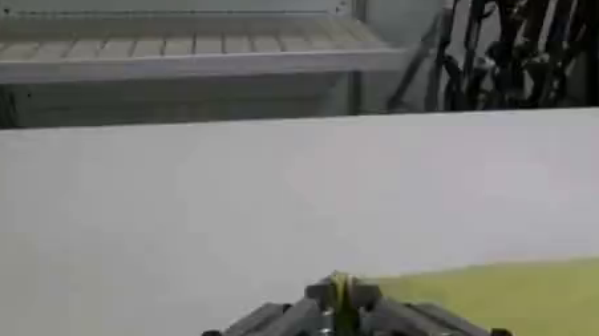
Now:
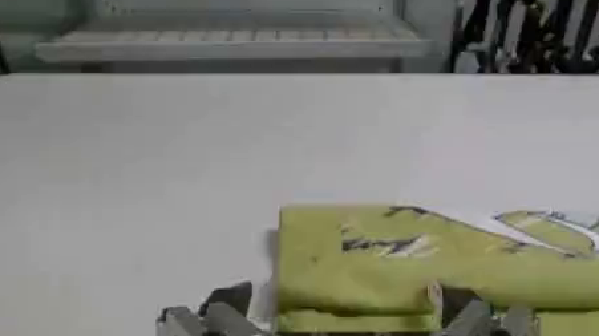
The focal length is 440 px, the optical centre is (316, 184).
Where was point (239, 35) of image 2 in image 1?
[175, 45]
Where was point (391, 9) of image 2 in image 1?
[350, 11]
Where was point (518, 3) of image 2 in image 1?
[491, 5]
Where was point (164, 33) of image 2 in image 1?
[76, 45]
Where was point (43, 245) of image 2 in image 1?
out of view
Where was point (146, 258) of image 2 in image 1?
out of view
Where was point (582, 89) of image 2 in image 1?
out of view
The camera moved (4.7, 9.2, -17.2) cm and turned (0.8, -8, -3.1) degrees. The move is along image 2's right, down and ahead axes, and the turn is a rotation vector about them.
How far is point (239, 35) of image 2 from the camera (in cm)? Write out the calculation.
In image 1: (175, 45)
Lens distortion: small
With the camera's turn undone = (175, 45) rotated by (-0.8, 8, 3.1) degrees = (248, 51)
Parallax in y = 51 - 35 = 16 px
Pixels from centre = 51 - 184 = -133 px
Depth = (focal length * move down - pixels from centre * move ahead) / parallax = (440 * 9.2 - (-133) * (-17.2)) / 16 = (4048 - 2287.6) / 16 = 1760.4 / 16 = 110.0 cm
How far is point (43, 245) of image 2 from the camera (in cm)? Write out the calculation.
In image 1: out of view, so can't triangulate
Depth by eye: about 27.6 cm
